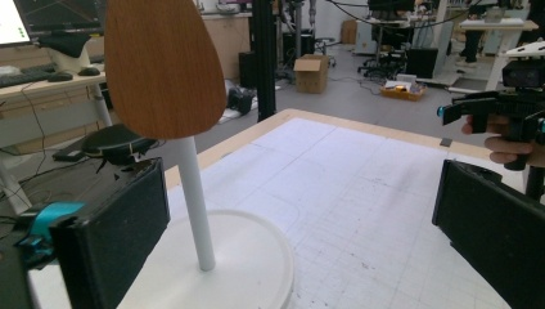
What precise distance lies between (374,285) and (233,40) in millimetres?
3490

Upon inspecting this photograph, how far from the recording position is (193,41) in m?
0.167

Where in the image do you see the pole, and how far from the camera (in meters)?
[194, 198], 0.279 meters

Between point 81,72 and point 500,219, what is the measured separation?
176.1cm

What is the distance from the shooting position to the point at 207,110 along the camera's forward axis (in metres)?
0.189

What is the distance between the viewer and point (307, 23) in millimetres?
4456

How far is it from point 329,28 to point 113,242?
583.0 cm

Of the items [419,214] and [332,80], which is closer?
[419,214]

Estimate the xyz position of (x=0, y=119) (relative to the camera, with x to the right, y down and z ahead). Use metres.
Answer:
(-1.545, -0.201, 1.575)

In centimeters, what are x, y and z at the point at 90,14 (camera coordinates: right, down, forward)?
(-106.9, -81.9, 162.4)

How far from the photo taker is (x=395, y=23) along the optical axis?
3.569 metres

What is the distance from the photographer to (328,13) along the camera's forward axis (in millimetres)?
5119

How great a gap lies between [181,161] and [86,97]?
1.982 meters

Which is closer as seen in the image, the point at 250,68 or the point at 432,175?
the point at 432,175

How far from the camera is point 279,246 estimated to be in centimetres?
35.7

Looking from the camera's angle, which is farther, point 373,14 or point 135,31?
point 373,14

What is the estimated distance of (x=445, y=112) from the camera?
1.248 feet

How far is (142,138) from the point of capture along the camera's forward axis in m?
1.206
